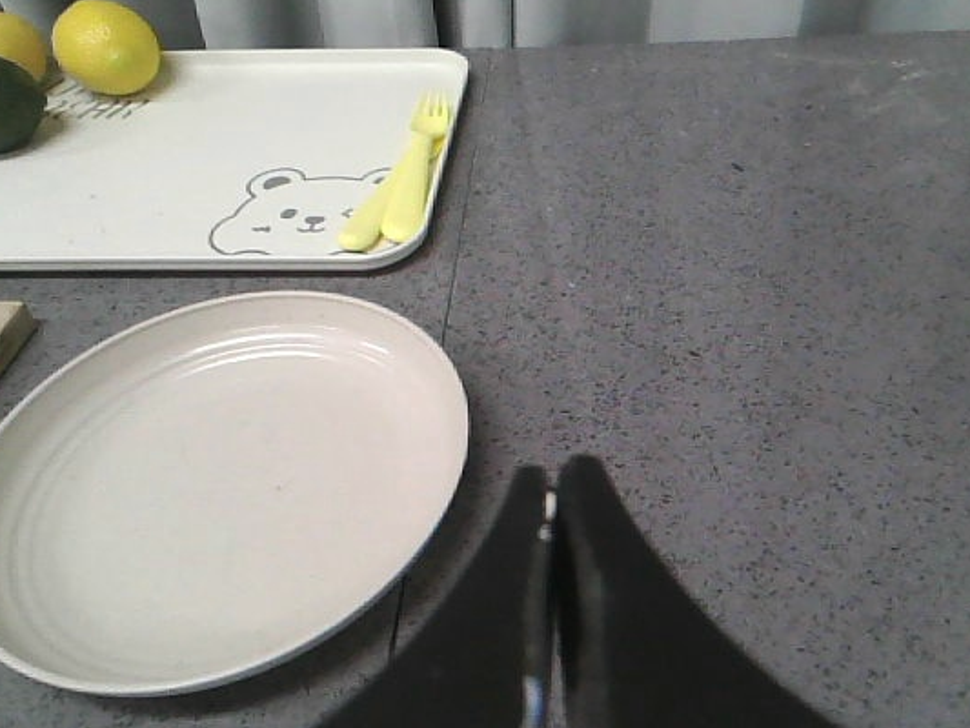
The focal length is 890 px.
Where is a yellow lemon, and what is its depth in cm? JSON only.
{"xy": [106, 46], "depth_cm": 61.6}
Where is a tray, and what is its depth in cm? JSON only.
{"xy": [182, 173], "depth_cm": 57.3}
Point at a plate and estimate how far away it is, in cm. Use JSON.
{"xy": [232, 474], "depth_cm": 38.2}
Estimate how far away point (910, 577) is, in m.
0.33
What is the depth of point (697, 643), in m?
0.07
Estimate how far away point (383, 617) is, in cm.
32.8
